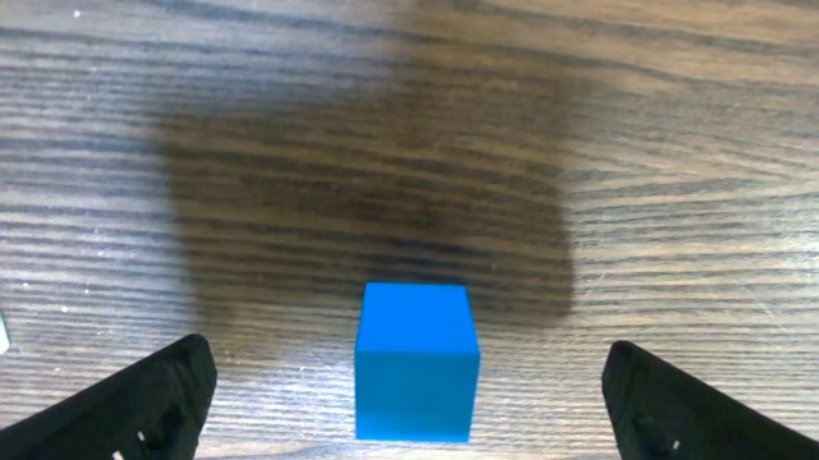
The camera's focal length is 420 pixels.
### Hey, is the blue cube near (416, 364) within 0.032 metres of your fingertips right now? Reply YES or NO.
YES.

